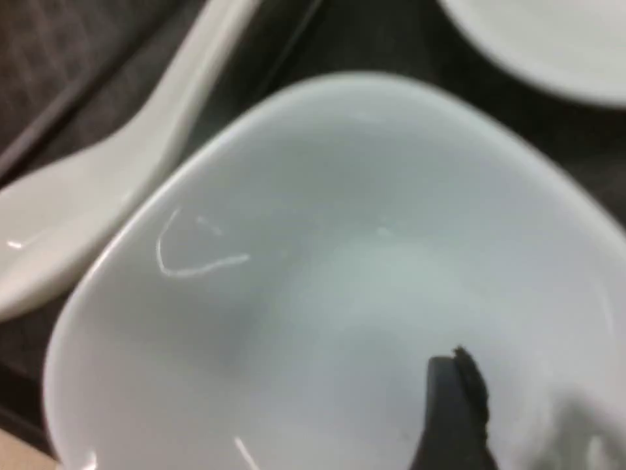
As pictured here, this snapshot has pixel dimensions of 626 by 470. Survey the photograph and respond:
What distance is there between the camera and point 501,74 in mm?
142

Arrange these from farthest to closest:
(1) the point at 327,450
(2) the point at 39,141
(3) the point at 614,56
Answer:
(2) the point at 39,141, (1) the point at 327,450, (3) the point at 614,56

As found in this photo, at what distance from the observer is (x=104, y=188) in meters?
0.166

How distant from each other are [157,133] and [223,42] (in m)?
0.031

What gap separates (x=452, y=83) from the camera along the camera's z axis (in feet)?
0.477

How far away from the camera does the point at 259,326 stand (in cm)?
14.5

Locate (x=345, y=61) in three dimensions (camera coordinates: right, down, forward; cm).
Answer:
(0.9, -4.5, 15.4)

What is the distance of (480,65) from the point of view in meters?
0.143

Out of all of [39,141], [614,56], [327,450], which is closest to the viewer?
[614,56]

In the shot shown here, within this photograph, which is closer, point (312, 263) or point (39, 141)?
point (312, 263)

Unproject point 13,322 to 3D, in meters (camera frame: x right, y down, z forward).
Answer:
(-0.089, 0.026, 0.185)

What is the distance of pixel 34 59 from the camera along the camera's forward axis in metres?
0.183

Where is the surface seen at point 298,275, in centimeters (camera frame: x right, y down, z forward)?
(-0.3, 1.0, 14.2)

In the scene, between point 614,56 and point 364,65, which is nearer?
point 614,56

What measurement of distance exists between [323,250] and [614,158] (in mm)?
71

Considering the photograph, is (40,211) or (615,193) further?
(40,211)

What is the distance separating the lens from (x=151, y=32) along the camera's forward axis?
17.1cm

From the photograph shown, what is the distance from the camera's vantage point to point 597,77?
113 mm

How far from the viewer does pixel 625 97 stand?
108mm

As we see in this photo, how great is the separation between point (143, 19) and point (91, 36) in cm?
1.7

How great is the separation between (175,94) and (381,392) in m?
0.096

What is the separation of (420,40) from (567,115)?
0.133ft

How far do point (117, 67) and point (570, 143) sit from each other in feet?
0.409
